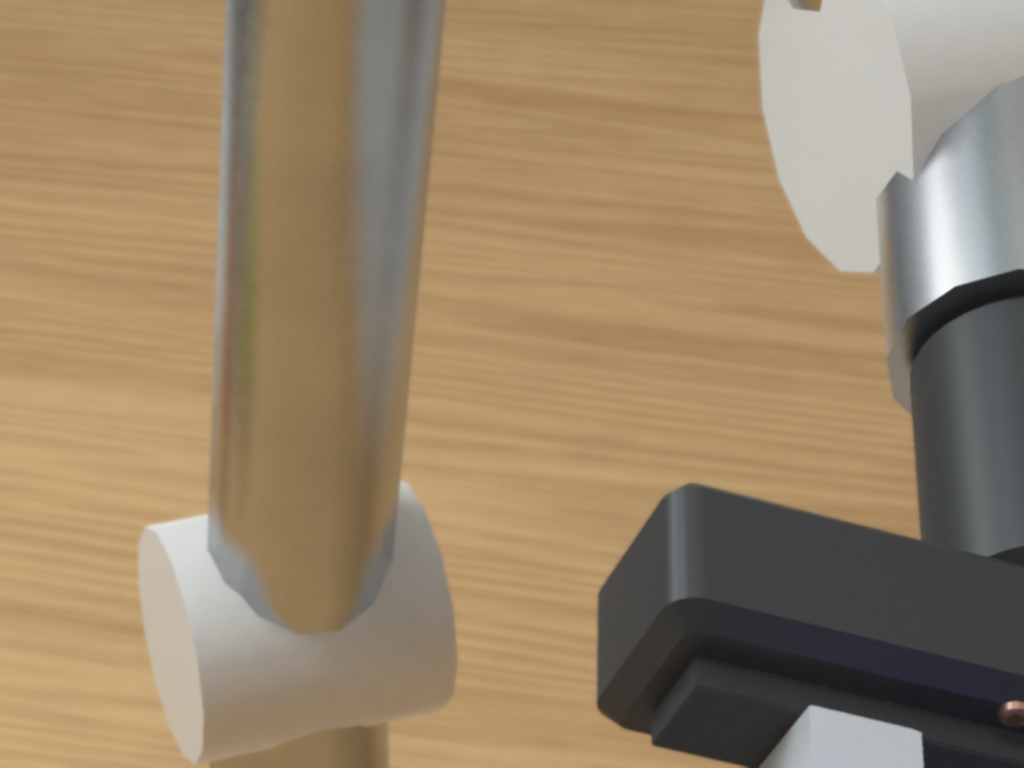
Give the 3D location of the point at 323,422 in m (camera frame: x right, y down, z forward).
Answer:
(-0.045, 0.009, 0.744)

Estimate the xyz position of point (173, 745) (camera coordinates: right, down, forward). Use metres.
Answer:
(-0.106, 0.113, 0.965)

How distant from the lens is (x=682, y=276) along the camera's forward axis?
1226 millimetres

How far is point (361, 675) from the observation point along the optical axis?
0.804 m

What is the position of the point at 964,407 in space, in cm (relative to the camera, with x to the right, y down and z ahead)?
(7.4, 0.4, 50.7)

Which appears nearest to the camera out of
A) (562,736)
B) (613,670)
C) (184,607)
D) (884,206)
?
(613,670)

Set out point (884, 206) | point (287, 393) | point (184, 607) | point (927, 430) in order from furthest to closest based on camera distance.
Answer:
point (184, 607)
point (287, 393)
point (884, 206)
point (927, 430)

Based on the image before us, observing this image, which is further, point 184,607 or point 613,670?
point 184,607

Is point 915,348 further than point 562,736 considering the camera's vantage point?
No

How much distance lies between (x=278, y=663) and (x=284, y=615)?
0.013 metres

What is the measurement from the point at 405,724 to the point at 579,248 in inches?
12.60

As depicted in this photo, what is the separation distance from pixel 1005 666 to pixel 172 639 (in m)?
0.386

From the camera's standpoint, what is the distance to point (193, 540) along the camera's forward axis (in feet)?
2.637

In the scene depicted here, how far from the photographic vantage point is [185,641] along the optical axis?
79.7 centimetres

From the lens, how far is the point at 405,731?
0.972 meters

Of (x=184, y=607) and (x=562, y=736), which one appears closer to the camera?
(x=184, y=607)

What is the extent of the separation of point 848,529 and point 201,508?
63.1cm

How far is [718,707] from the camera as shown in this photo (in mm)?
456

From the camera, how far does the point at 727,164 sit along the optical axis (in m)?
1.310

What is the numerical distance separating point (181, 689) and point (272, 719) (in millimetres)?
28

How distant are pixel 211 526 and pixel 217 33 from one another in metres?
0.659

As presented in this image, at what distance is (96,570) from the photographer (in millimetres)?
1047

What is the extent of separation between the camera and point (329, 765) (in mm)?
825
